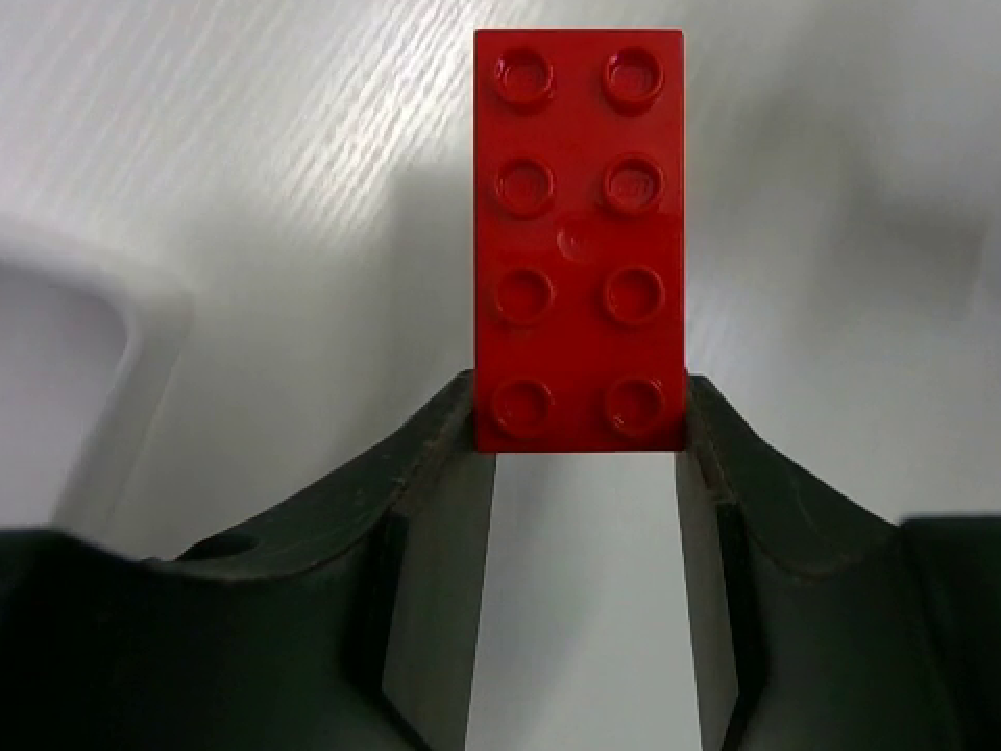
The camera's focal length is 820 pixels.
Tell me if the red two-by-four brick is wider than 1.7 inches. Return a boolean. False
